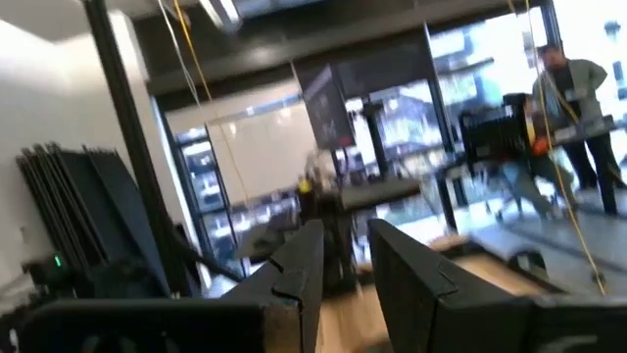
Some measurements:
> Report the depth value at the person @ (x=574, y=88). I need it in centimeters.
Looks like 319.0 cm.
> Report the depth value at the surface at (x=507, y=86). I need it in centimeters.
Looks like 349.1 cm.
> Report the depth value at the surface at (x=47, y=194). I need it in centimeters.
Looks like 246.7 cm.
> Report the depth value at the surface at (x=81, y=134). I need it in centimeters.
Looks like 302.5 cm.
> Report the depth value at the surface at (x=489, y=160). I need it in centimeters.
Looks like 234.2 cm.
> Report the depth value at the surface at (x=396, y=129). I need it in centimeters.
Looks like 359.5 cm.
